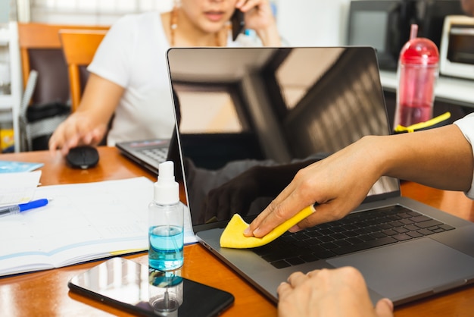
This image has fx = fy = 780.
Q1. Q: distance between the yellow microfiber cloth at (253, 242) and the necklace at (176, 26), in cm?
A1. 101cm.

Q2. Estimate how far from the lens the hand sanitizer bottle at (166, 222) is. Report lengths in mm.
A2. 969mm.

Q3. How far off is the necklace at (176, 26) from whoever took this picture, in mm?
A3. 1901mm.

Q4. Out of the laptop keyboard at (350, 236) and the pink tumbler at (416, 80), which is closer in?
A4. The laptop keyboard.

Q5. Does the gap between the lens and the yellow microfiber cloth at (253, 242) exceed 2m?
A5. No.

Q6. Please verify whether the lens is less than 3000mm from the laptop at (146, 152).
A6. Yes.

